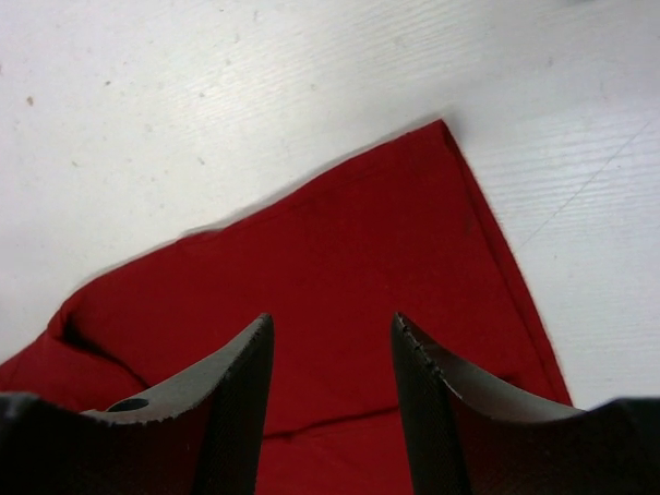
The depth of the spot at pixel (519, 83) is 0.196 metres.
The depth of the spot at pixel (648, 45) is 0.175 metres.
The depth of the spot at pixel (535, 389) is 0.266 metres.
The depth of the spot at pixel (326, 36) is 0.214 metres.
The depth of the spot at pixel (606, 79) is 0.185 metres.
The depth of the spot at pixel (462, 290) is 0.253 metres.
